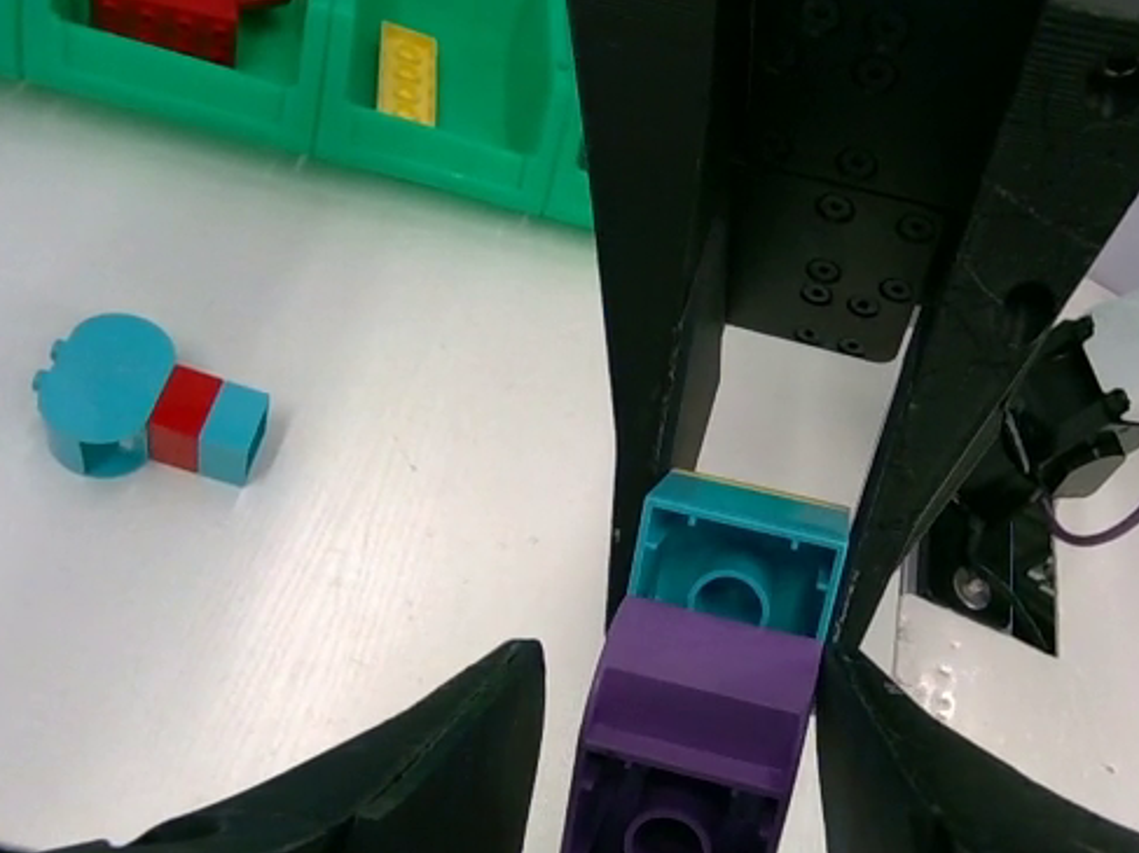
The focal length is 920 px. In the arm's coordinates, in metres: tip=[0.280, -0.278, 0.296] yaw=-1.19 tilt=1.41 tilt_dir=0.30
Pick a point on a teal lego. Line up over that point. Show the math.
Teal lego: at (733, 552)
Where the gripper would land: (672, 660)
Offset right in the picture: about 0.001 m
Offset up in the picture: about 0.011 m
Picture right, in the arm's axes = (cos(yaw), sin(yaw)) = (cos(-1.19), sin(-1.19)) = (0.372, -0.928)
Picture up, in the arm's axes = (-sin(yaw), cos(yaw)) = (0.928, 0.372)
Move = offset right * picture right + offset up * picture up = 0.001 * (0.372, -0.928) + 0.011 * (0.928, 0.372) = (0.011, 0.003) m
Target = tip + move = (0.280, -0.278) + (0.011, 0.003) = (0.291, -0.275) m
Length of the move = sqrt(0.011^2 + 0.003^2) = 0.011 m
Lined up to begin with (within 0.02 m)? 0.011 < 0.02, so yes
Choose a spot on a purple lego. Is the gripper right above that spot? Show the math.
Purple lego: at (698, 711)
Where the gripper would land: (672, 660)
Offset right in the picture: about -0.004 m
Offset up in the picture: about -0.015 m
Picture right, in the arm's axes = (cos(yaw), sin(yaw)) = (cos(-1.19), sin(-1.19)) = (0.372, -0.928)
Picture up, in the arm's axes = (-sin(yaw), cos(yaw)) = (0.928, 0.372)
Move = offset right * picture right + offset up * picture up = -0.004 * (0.372, -0.928) + (-0.015) * (0.928, 0.372) = (-0.015, -0.002) m
Target = tip + move = (0.280, -0.278) + (-0.015, -0.002) = (0.265, -0.280) m
Length of the move = sqrt((-0.015)^2 + (-0.002)^2) = 0.015 m
Lined up (within 0.02 m)? 0.015 < 0.02, so yes
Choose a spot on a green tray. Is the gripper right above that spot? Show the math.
Green tray: at (260, 99)
Where the gripper would land: (672, 660)
Offset right in the picture: about -0.130 m
Offset up in the picture: about 0.345 m
Picture right, in the arm's axes = (cos(yaw), sin(yaw)) = (cos(-1.19), sin(-1.19)) = (0.372, -0.928)
Picture up, in the arm's axes = (-sin(yaw), cos(yaw)) = (0.928, 0.372)
Move = offset right * picture right + offset up * picture up = -0.130 * (0.372, -0.928) + 0.345 * (0.928, 0.372) = (0.272, 0.249) m
Target = tip + move = (0.280, -0.278) + (0.272, 0.249) = (0.552, -0.029) m
Length of the move = sqrt(0.272^2 + 0.249^2) = 0.369 m
Lined up (within 0.02 m)? 0.369 >= 0.02, so no
